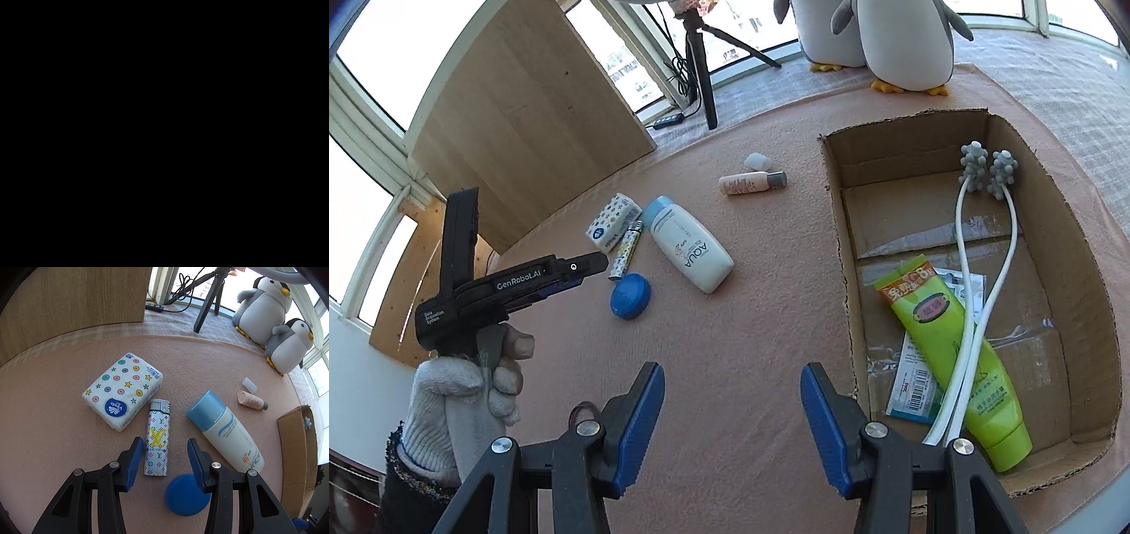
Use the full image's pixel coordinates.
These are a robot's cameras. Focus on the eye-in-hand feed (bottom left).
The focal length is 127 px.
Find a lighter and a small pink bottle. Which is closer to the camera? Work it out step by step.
Lighter: pixel (157, 439), depth ≈ 12.3 cm
Small pink bottle: pixel (251, 403), depth ≈ 16.7 cm
Compare the depths: 12.3 < 16.7
Closer to the camera: lighter
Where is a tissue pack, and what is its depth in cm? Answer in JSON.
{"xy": [123, 390], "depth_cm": 11.5}
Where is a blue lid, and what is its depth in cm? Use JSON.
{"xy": [185, 493], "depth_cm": 10.5}
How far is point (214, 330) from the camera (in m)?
0.259
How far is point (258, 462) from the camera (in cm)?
12.3
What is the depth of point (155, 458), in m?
0.116
